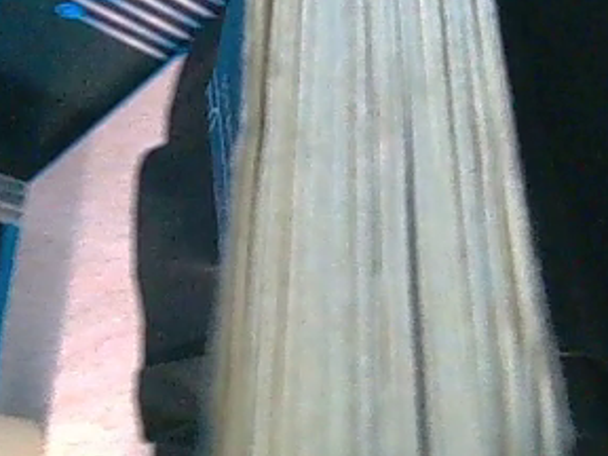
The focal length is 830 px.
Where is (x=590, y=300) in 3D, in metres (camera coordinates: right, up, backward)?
(0.091, -0.023, -0.262)

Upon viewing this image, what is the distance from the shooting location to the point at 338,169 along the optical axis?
2.45 inches

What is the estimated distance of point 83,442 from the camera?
62.9cm

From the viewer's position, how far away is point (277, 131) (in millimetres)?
63

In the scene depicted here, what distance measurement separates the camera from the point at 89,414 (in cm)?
63.6

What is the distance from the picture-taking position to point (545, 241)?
26.2cm

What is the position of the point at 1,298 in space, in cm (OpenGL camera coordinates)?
(-31.8, -7.3, -88.5)

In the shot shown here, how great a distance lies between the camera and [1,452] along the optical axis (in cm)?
65.8

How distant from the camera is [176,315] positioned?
42.8 cm

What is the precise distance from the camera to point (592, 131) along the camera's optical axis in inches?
11.83

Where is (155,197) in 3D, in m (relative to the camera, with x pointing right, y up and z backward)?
(-0.082, 0.017, -0.460)

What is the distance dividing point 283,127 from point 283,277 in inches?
0.47

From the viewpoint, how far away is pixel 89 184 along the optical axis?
771mm
